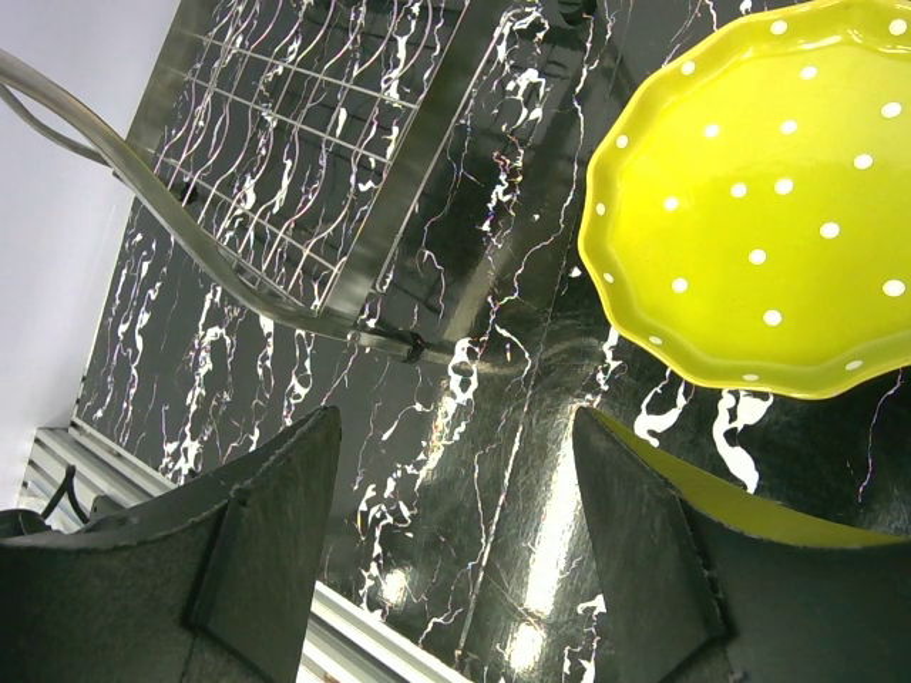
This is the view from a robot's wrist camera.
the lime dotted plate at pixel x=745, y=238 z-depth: 28.1 centimetres
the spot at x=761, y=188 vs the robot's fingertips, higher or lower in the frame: Higher
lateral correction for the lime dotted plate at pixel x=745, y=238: Right
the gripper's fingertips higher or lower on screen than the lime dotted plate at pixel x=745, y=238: Lower
